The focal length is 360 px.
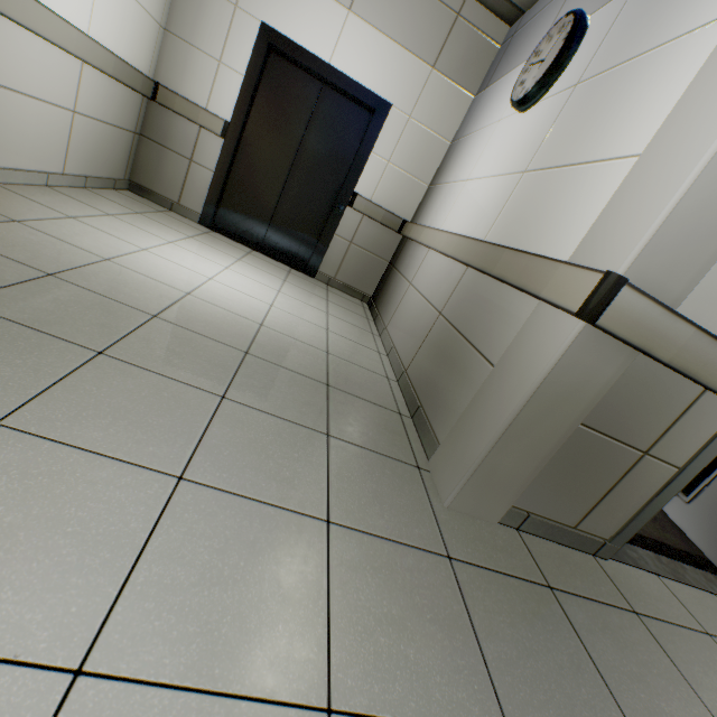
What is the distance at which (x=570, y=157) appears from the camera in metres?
1.83

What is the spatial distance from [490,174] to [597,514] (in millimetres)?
2368

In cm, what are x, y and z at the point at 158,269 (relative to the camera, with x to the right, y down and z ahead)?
(-138, -62, 248)

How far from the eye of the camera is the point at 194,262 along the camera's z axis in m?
2.96

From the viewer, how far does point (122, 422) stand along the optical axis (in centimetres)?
119

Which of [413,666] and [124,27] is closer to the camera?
[413,666]

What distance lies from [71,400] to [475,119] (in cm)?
412

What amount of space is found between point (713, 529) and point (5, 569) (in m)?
3.88

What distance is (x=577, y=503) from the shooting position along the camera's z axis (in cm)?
172

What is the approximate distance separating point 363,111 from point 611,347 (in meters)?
3.96

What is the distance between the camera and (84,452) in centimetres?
103

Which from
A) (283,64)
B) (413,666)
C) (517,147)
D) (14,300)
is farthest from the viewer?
(283,64)

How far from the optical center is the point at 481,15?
3709mm

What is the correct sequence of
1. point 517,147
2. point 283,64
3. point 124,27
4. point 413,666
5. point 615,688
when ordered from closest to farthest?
point 413,666, point 615,688, point 517,147, point 124,27, point 283,64

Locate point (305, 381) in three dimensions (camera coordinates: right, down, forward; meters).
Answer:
(-0.30, 0.13, 2.05)

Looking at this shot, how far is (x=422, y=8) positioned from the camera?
3650 millimetres

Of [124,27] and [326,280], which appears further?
[326,280]

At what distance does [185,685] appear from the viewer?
704mm

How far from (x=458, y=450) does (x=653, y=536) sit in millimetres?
1904

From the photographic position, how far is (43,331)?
1396 mm

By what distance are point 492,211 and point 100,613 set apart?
106 inches

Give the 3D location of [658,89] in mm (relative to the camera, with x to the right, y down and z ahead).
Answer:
(1215, -1092, 1453)
